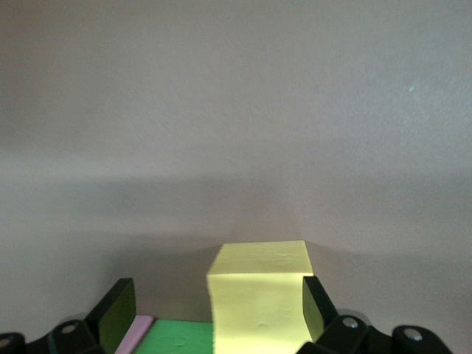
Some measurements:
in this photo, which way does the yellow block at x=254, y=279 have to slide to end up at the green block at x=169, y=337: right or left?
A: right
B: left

B

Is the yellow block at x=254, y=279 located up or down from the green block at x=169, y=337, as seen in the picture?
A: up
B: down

A

